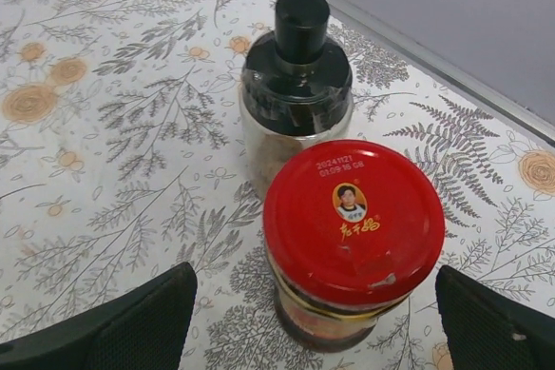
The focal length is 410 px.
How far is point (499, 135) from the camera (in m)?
0.34
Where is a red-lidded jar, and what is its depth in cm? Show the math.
Pixel: (353, 217)
Endpoints: (278, 175), (403, 300)
Span in pixels = sqrt((403 - 278)**2 + (300 - 175)**2) = 177 px
Physical span ~ 6.2 cm
Distance from the camera = focal length * physical span / span in pixels = 410 * 6.2 / 177 = 14.4 cm
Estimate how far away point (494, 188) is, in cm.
31.5
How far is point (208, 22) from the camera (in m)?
0.37
